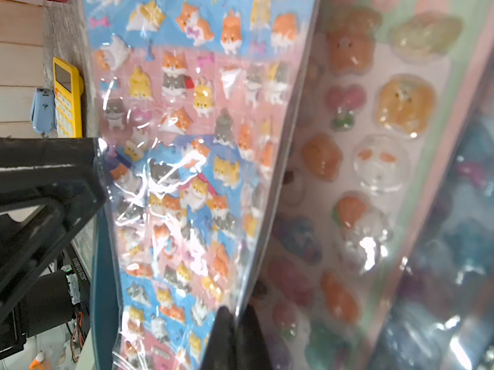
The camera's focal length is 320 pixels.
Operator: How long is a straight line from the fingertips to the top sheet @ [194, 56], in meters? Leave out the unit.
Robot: 0.080
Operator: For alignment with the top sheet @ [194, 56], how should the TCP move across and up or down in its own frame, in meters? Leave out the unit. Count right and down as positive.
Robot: -0.016, -0.063
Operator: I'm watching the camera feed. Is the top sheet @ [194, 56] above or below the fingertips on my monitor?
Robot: above
